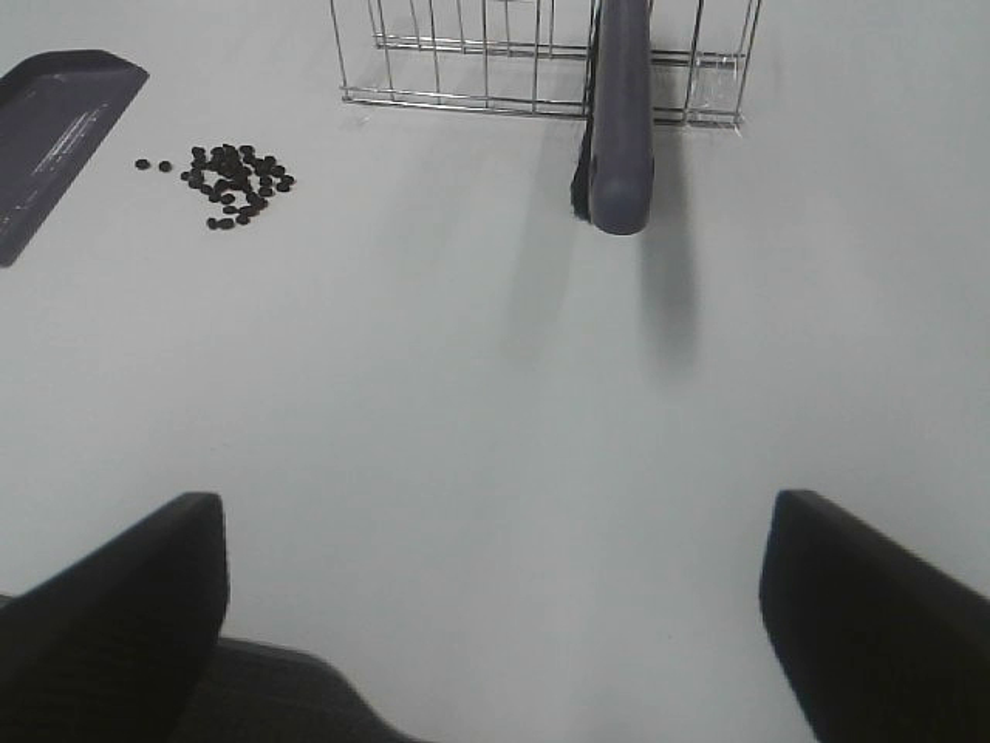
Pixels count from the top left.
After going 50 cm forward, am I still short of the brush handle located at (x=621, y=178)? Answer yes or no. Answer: no
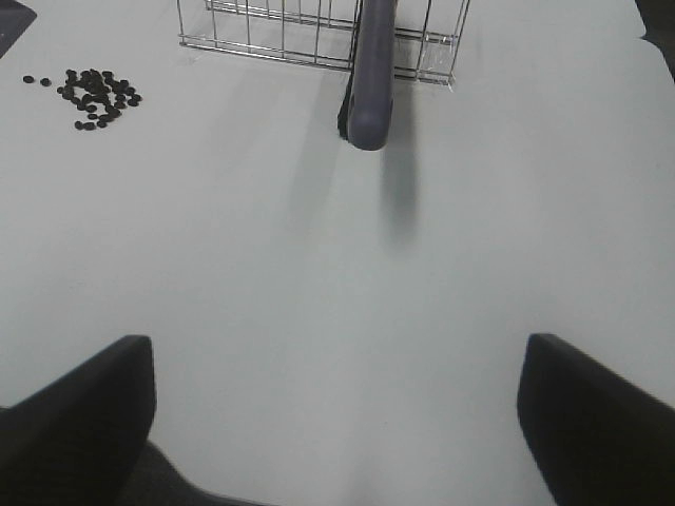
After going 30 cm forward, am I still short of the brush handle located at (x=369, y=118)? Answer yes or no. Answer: no
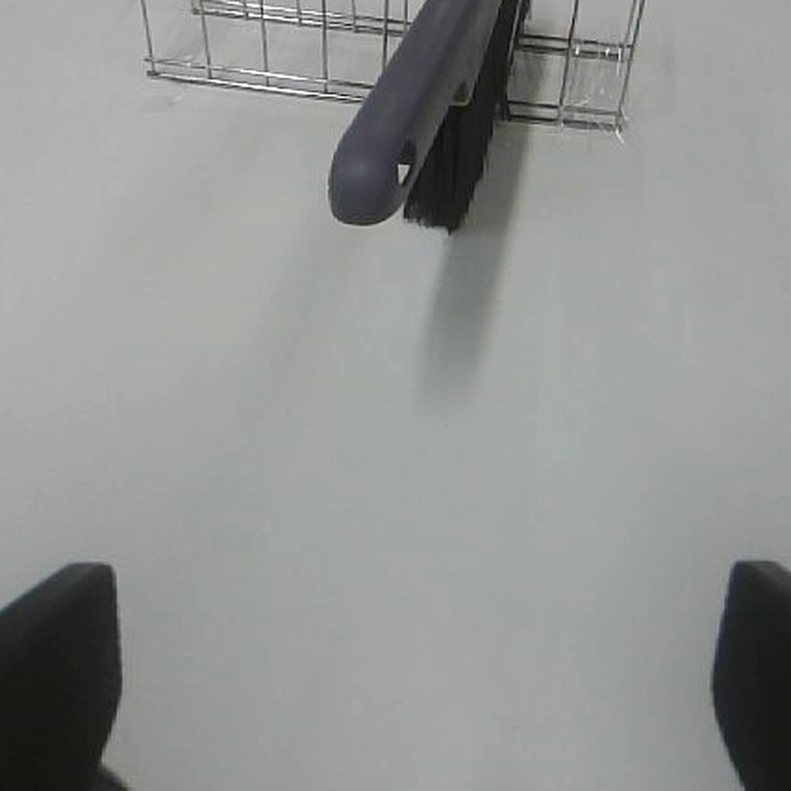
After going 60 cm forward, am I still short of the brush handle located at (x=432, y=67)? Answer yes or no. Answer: no
